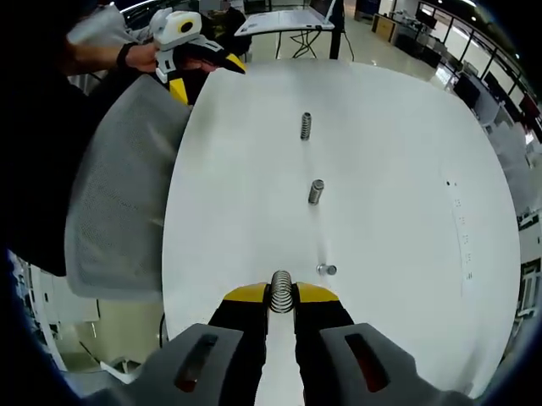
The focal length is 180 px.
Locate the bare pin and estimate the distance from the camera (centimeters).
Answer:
[327, 270], 18.3 centimeters

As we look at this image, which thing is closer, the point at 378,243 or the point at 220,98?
the point at 378,243

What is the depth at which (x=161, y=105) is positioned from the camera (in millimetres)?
299

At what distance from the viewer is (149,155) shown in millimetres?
295

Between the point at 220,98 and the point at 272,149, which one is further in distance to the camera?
the point at 220,98

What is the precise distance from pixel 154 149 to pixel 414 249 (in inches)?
21.15

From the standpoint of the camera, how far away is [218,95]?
0.378m

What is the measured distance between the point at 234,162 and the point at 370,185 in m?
0.237

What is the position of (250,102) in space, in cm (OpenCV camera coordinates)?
(-6.5, -23.7, 35.5)

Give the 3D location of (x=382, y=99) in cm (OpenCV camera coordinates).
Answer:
(27.4, -28.6, 35.4)

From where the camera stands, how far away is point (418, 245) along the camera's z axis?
0.763 ft

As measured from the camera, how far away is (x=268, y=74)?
1.319ft

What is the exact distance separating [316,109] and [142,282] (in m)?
0.467

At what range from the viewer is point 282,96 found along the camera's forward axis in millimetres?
359

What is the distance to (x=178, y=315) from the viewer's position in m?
0.216

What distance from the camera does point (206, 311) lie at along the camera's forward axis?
219 millimetres

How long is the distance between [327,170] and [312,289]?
0.225 meters

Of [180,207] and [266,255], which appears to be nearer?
[266,255]

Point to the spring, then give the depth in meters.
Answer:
[281, 291], 0.107 meters
